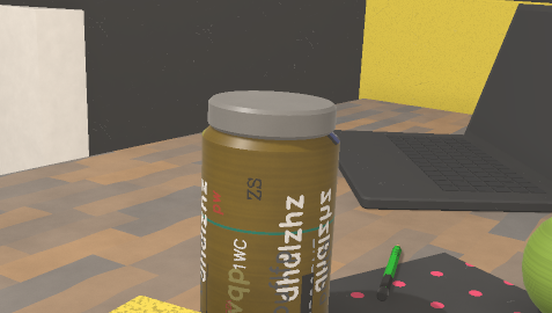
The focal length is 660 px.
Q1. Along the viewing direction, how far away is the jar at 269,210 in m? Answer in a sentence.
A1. In camera coordinates, the jar at 269,210 has a depth of 0.340 metres.

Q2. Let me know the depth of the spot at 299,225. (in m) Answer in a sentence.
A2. The spot at 299,225 has a depth from the camera of 0.346 metres.

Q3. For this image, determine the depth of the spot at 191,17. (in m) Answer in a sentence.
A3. By my estimate, the spot at 191,17 is 2.522 metres from the camera.

